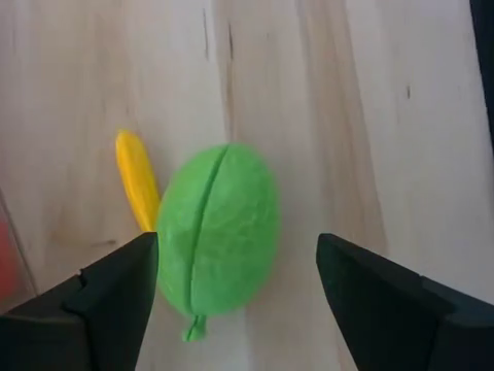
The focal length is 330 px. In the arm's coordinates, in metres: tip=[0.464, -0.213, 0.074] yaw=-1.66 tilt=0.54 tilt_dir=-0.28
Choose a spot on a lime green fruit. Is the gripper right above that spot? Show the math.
Lime green fruit: pixel (218, 229)
Spot straight below the gripper: (234, 247)
Gap right in the image ≈ -0.006 m
Gap up in the image ≈ 0.007 m
Image right, in the arm's axes = (cos(yaw), sin(yaw)) = (cos(-1.66), sin(-1.66)) = (-0.089, -0.996)
Image up, in the arm's axes = (-sin(yaw), cos(yaw)) = (0.996, -0.089)
Move = gap right × image right + gap up × image up = -0.006 × (-0.089, -0.996) + 0.007 × (0.996, -0.089) = (0.008, 0.005) m
Target = tip + move = (0.464, -0.213) + (0.008, 0.005) = (0.472, -0.208) m
Length of the move = √(0.008² + 0.005²) = 0.009 m
Lined up (within 0.02 m)? 0.009 < 0.02, so yes
